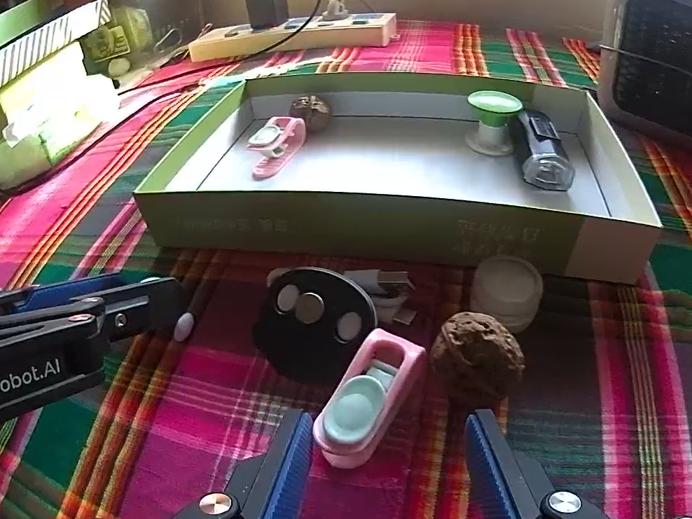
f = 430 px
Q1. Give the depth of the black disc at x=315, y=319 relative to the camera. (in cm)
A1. 14.6 cm.

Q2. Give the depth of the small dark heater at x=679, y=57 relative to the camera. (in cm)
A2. 20.9 cm.

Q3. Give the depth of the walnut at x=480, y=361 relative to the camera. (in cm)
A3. 13.0 cm.

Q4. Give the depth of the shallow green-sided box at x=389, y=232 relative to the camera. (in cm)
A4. 17.4 cm.

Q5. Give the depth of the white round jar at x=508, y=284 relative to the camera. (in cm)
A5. 15.8 cm.

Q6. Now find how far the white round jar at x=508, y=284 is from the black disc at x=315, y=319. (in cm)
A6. 7.2 cm.

